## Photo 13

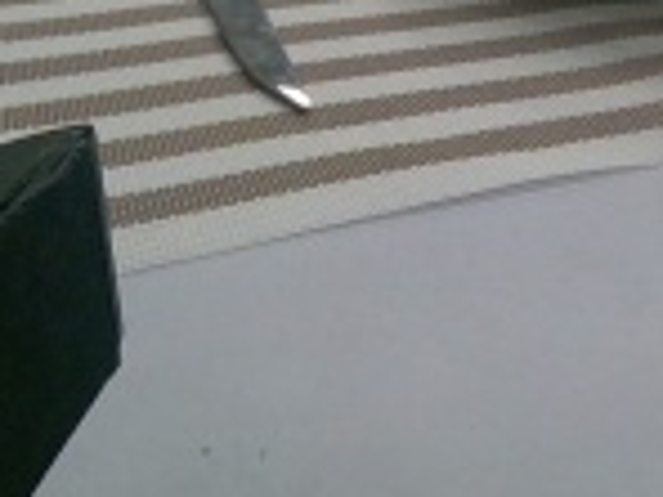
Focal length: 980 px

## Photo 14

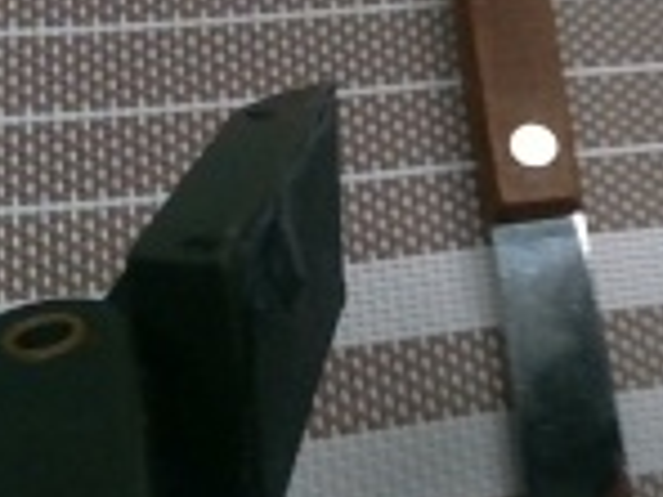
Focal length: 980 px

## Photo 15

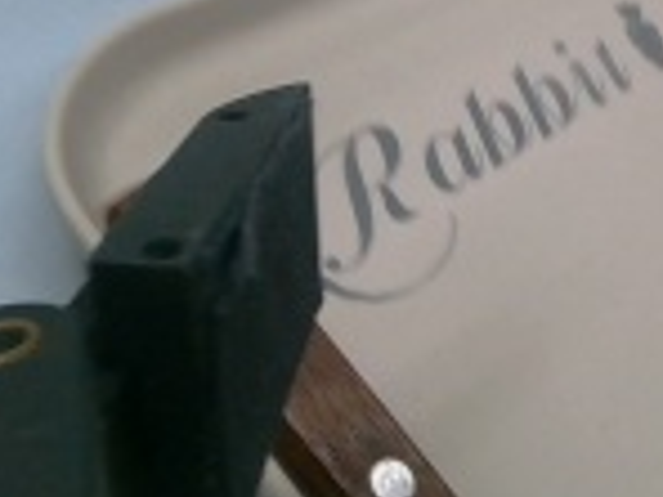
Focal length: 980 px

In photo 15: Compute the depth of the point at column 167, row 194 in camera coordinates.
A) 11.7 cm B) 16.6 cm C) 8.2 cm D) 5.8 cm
C)
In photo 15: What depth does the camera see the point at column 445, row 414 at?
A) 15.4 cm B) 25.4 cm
A)
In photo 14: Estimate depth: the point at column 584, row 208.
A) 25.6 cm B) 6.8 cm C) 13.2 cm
C)
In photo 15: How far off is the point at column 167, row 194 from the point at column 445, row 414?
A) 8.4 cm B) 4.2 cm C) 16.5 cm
A)
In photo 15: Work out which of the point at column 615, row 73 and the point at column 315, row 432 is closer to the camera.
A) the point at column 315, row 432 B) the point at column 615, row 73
A)
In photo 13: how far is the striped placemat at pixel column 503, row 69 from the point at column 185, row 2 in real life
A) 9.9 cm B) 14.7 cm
A)
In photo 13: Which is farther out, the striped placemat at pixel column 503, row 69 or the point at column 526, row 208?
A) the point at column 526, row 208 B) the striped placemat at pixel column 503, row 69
B)
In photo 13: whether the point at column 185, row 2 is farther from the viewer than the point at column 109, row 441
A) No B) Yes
B)
